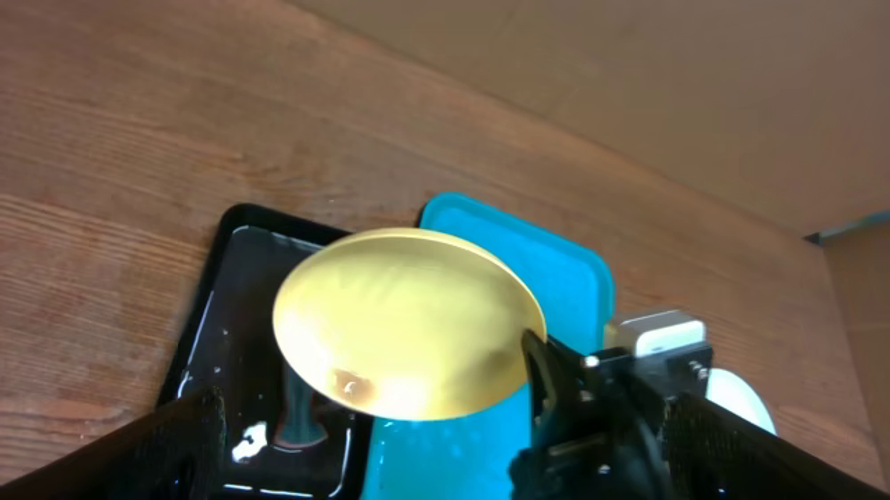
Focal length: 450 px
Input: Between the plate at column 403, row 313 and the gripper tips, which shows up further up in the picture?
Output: The plate at column 403, row 313
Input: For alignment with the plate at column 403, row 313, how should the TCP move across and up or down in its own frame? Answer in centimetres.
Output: 2.9 to the left and 10.1 down
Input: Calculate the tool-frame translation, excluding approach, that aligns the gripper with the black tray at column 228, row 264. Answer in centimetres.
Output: 22.4 to the left and 14.4 down
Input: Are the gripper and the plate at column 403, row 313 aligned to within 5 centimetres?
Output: Nope
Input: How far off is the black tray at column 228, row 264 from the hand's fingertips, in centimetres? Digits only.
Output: 43.0
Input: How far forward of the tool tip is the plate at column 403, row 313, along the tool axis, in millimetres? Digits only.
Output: 187
